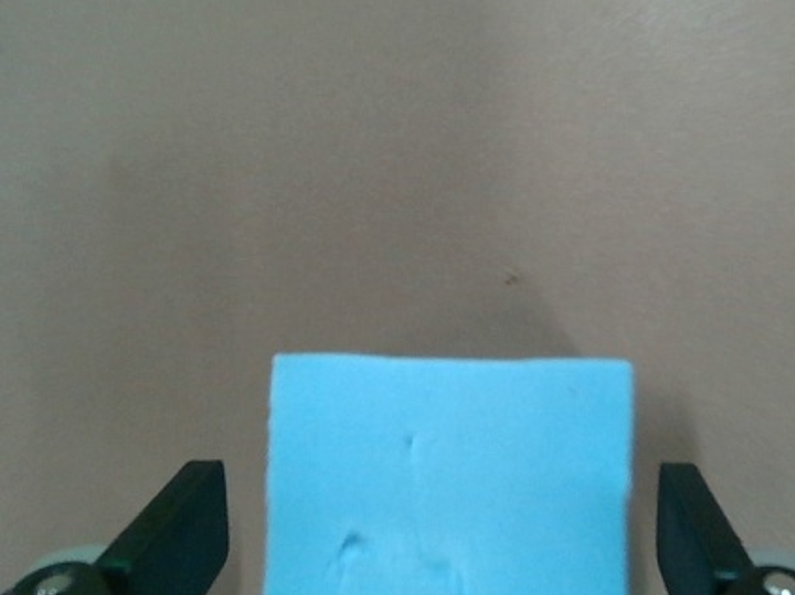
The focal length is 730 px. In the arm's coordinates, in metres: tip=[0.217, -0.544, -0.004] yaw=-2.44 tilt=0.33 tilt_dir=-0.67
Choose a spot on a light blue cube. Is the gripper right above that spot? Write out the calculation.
Light blue cube: at (449, 513)
Spot straight below the gripper: (442, 504)
Error right in the image ~ 0.006 m
Error up in the image ~ 0.002 m
Image right, in the arm's axes = (cos(yaw), sin(yaw)) = (cos(-2.44), sin(-2.44)) = (-0.764, -0.645)
Image up, in the arm's axes = (-sin(yaw), cos(yaw)) = (0.645, -0.764)
Move = error right * image right + error up * image up = 0.006 * (-0.764, -0.645) + 0.002 * (0.645, -0.764) = (-0.003, -0.005) m
Goal = tip + move = (0.217, -0.544) + (-0.003, -0.005) = (0.214, -0.549) m
Distance to move = sqrt((-0.003)**2 + (-0.005)**2) = 0.006 m
Lined up (within 0.02 m)? 0.006 < 0.02, so yes
